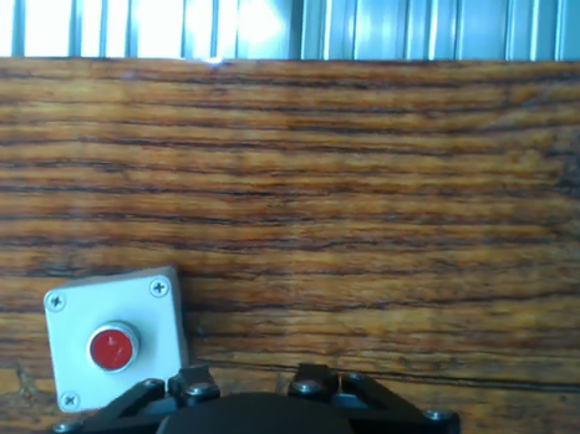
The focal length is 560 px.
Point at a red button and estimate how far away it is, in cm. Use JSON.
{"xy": [112, 346], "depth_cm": 31.1}
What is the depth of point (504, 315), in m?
0.421
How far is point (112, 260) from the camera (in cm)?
40.1
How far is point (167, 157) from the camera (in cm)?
40.1
